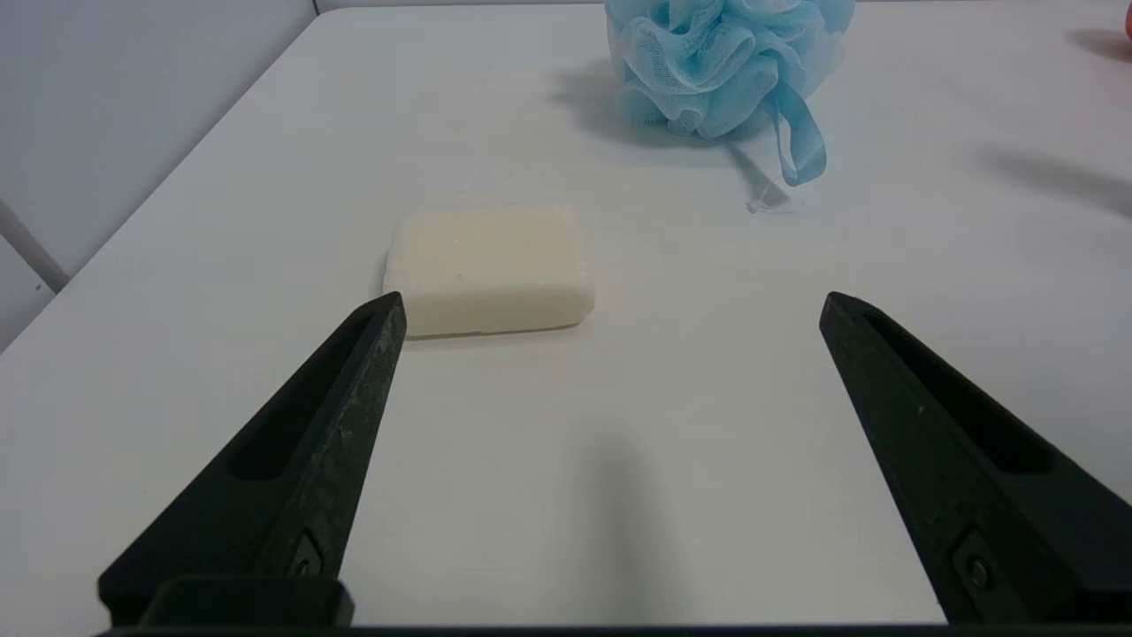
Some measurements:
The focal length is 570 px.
<question>Tell me the distance from the camera to the soap bar at (489,268). In mm, please.</question>
<answer>Measured from the camera, the soap bar at (489,268) is 230 millimeters away.</answer>
<question>What's the grasp width for the soap bar at (489,268)? In mm, please.</question>
<answer>The soap bar at (489,268) measures 83 millimeters across.</answer>
